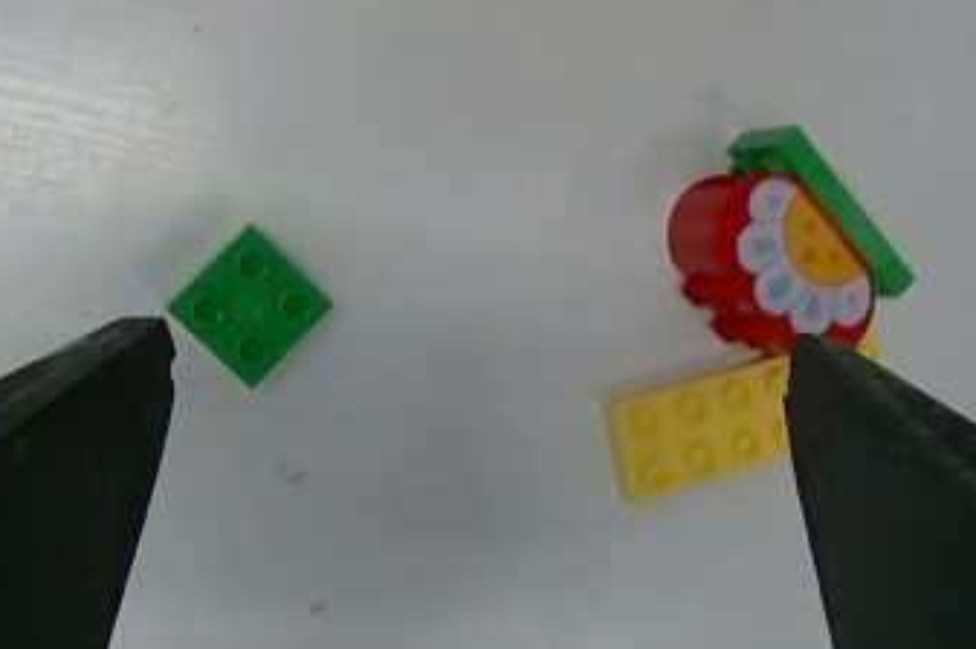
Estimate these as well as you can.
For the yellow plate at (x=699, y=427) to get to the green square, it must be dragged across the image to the left.
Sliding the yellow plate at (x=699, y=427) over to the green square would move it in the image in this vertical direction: up.
